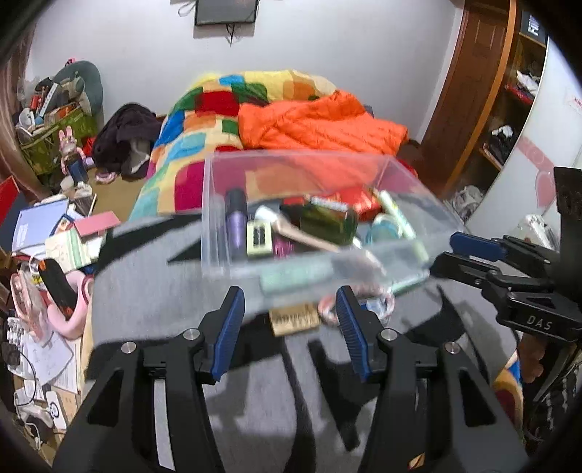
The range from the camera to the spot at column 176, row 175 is 42.4 centimeters.
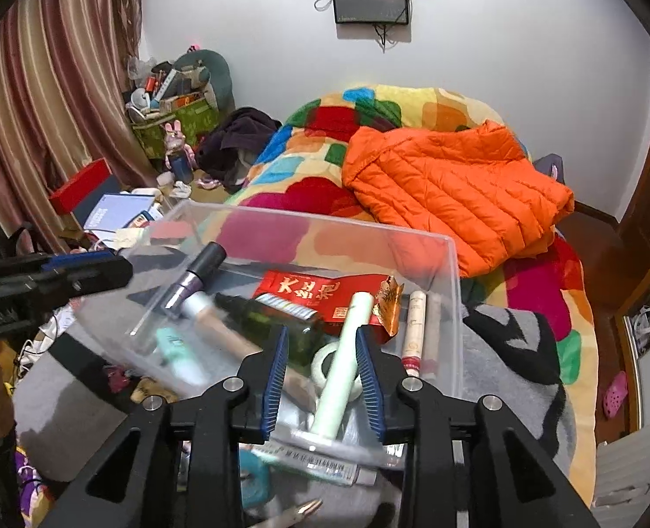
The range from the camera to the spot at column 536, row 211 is 33.6 centimeters.
